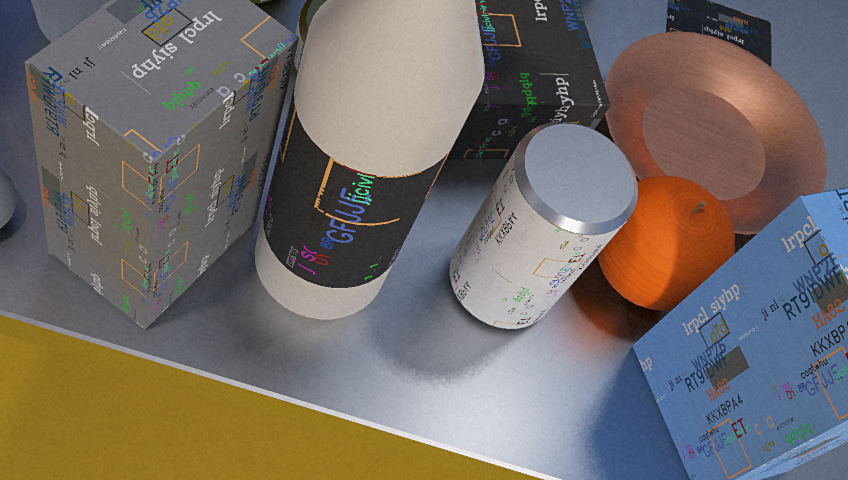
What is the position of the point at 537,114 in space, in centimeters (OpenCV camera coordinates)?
(6.8, -7.6, 60.2)

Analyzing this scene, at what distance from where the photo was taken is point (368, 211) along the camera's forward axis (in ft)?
1.487

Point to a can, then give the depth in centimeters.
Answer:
[542,224], 48.4 centimeters

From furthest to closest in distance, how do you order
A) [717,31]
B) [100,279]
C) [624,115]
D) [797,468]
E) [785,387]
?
[717,31] > [624,115] > [797,468] > [100,279] > [785,387]

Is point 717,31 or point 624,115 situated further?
point 717,31

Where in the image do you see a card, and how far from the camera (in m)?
(721,25), 0.756 m

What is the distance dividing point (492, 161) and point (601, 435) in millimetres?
186

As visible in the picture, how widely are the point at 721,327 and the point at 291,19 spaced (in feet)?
1.096

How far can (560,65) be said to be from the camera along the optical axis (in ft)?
2.007

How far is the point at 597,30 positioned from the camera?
0.720 metres

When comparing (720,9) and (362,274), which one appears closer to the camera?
(362,274)

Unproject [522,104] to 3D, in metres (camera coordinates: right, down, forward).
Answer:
(0.058, -0.080, 0.590)

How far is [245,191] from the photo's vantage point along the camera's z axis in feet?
1.694

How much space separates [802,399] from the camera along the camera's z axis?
18.50 inches

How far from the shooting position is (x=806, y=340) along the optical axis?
46.1 cm

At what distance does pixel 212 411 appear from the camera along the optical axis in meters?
1.455

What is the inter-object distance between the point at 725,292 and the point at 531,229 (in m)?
0.108

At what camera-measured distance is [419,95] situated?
0.390 metres

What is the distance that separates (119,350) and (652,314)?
0.313 meters
